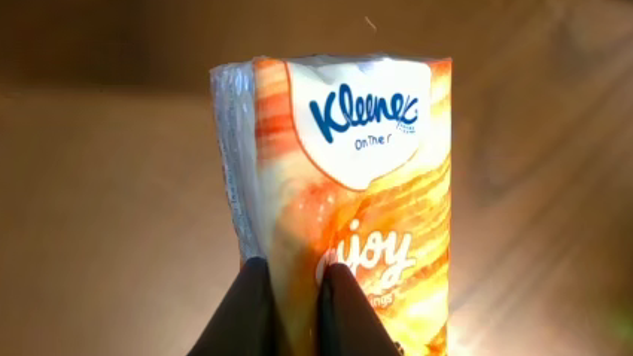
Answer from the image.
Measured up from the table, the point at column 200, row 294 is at 0.0 centimeters.
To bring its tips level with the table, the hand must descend 15.3 centimeters.
